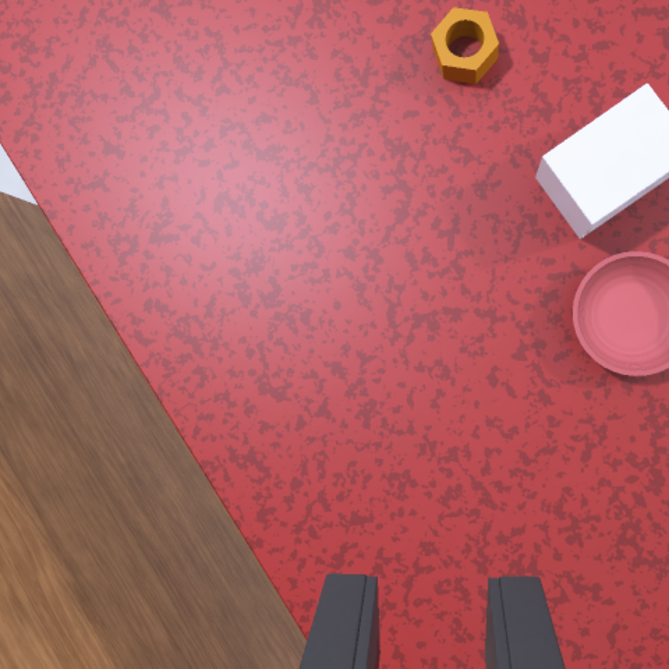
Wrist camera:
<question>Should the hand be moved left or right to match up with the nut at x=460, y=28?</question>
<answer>Right.</answer>
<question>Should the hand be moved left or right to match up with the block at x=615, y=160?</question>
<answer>Right.</answer>
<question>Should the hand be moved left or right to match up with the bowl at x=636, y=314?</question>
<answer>Right.</answer>
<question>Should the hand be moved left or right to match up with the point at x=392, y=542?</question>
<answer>Left.</answer>
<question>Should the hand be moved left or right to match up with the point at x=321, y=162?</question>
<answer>Left.</answer>
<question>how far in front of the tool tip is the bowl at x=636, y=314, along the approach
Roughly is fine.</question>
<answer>12 inches.</answer>
